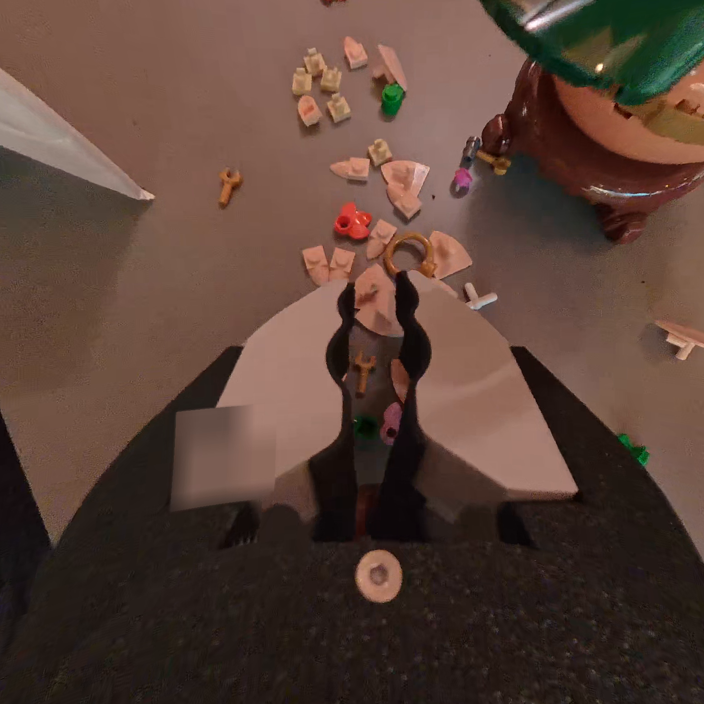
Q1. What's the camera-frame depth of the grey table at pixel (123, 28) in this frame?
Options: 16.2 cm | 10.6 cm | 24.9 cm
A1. 16.2 cm

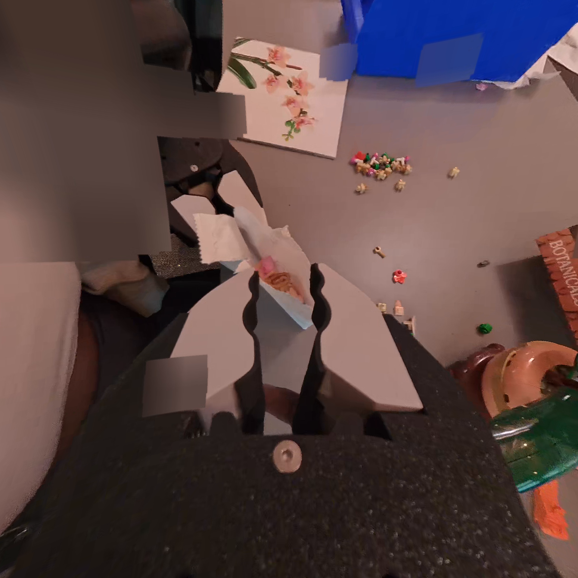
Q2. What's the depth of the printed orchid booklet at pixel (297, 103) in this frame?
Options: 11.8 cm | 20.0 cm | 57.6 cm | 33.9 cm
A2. 33.9 cm

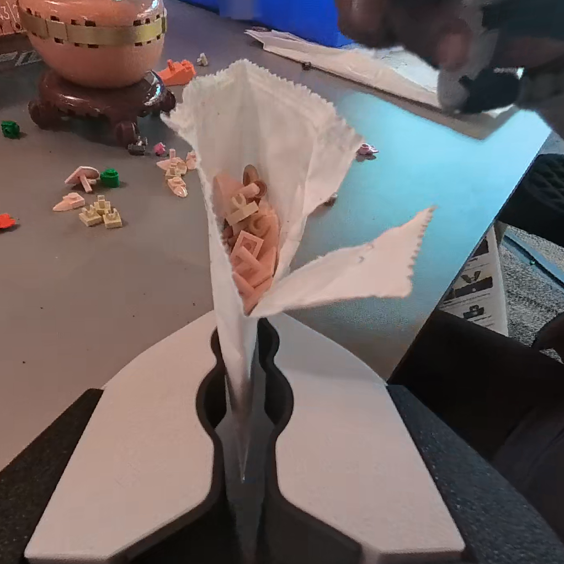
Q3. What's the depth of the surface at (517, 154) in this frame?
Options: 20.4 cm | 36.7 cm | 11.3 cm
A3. 36.7 cm

